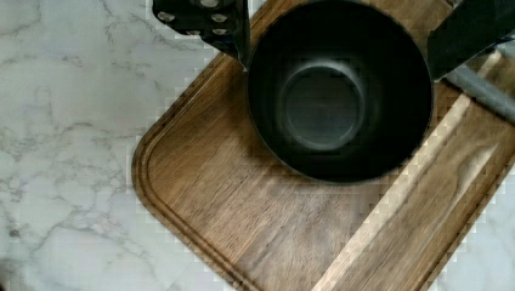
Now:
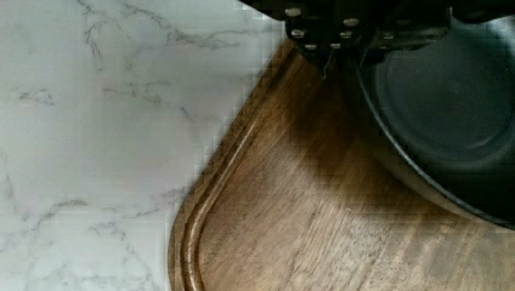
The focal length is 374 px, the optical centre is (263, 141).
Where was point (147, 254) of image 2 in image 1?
[122, 159]
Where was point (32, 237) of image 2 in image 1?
[58, 138]
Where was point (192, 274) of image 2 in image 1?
[144, 171]
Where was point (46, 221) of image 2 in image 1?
[68, 131]
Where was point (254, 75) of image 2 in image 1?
[201, 70]
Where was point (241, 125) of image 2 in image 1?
[185, 97]
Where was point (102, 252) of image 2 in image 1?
[97, 154]
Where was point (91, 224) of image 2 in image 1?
[93, 138]
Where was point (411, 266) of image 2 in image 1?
[262, 188]
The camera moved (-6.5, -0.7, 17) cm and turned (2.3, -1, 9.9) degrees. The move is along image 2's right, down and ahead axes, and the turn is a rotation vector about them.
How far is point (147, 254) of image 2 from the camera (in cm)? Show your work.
Same point in image 1: (122, 159)
Lens distortion: small
Corrected for the turn = (122, 159) rotated by (-2.3, 1, -9.9) degrees = (135, 197)
Shift in y = 197 - 254 = -57 px
Pixels from centre = 197 - 141 = 56 px
Depth = (focal length · move down - pixels from centre · move ahead) / shift = (374 · (-0.7) - 56 · 17) / (-57) = (-261.8 - 952) / (-57) = -1213.8 / (-57) = 21.3 cm
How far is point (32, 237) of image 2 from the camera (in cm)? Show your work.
Same point in image 1: (58, 138)
Lens distortion: small
Corrected for the turn = (58, 138) rotated by (-2.3, 1, -9.9) degrees = (70, 187)
Shift in y = 187 - 237 = -50 px
Pixels from centre = 187 - 141 = 46 px
Depth = (focal length · move down - pixels from centre · move ahead) / shift = (374 · (-0.7) - 46 · 17) / (-50) = (-261.8 - 782) / (-50) = -1043.8 / (-50) = 20.9 cm
